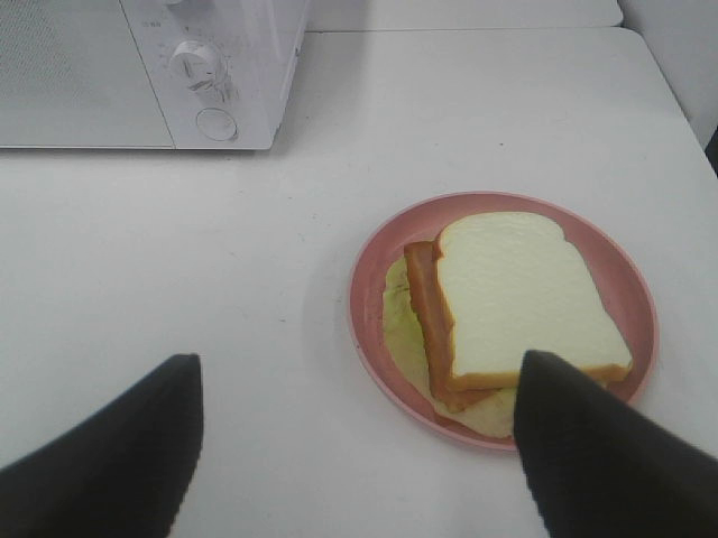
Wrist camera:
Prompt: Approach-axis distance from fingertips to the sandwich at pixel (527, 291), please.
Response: 22.9 centimeters.

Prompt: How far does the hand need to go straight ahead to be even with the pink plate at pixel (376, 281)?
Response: 28.6 centimeters.

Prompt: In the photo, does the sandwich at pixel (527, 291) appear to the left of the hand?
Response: Nope.

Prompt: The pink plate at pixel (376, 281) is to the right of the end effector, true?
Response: Yep.

